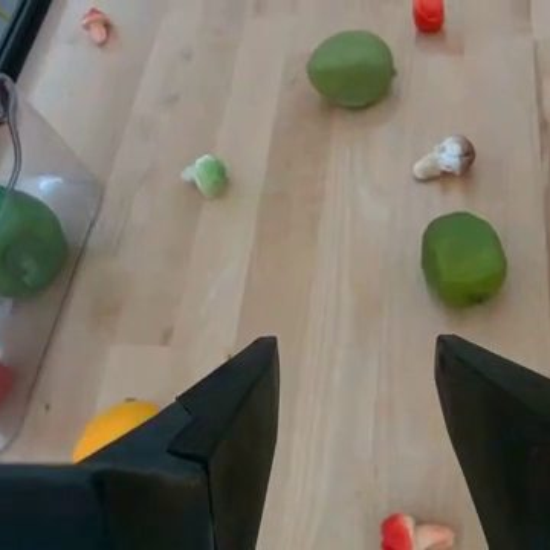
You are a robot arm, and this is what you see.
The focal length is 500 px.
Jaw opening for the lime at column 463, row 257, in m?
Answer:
0.043 m.
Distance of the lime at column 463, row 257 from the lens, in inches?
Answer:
10.3 in.
